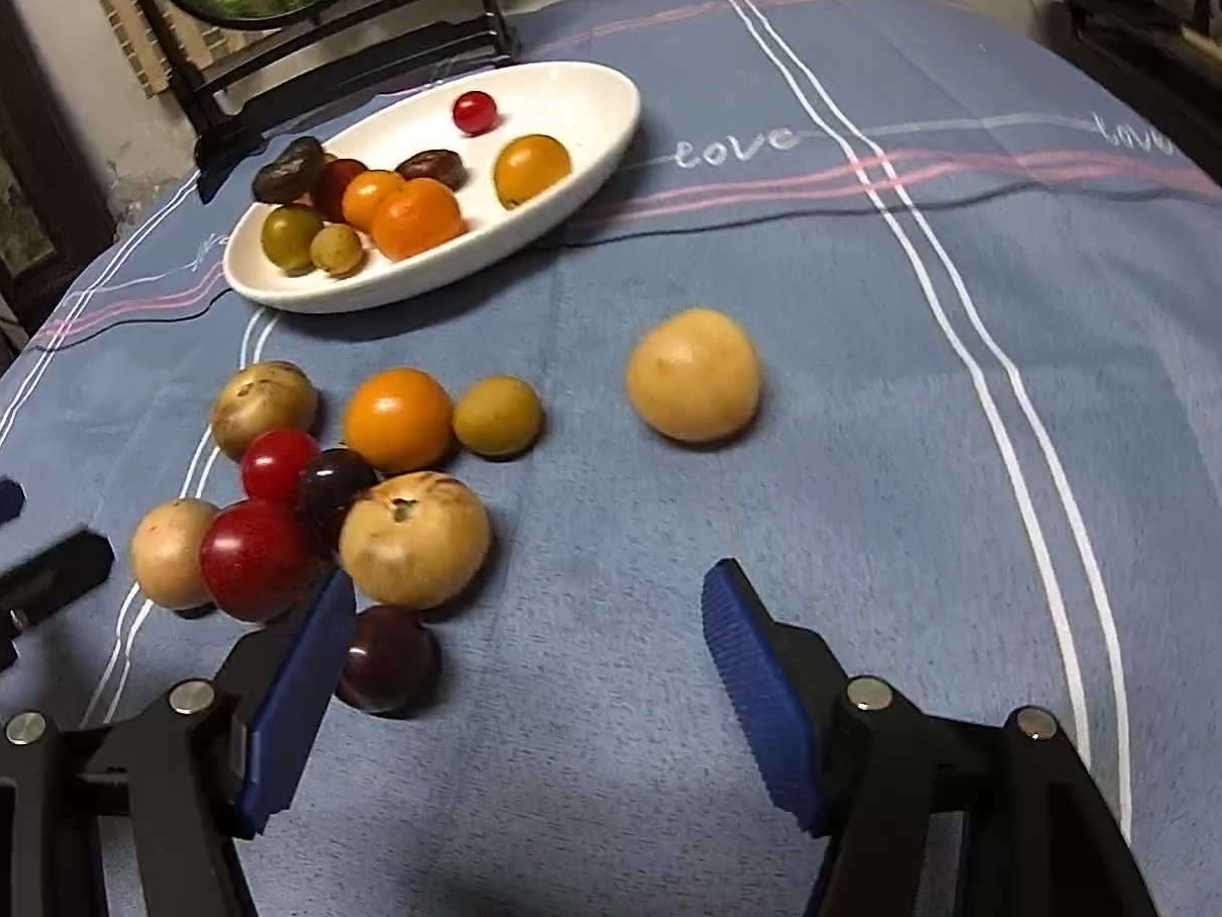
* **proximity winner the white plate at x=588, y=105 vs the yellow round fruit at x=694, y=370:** yellow round fruit
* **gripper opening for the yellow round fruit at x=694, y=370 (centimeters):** 4
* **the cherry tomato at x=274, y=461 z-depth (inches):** 8
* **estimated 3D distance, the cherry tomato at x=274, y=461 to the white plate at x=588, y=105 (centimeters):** 28
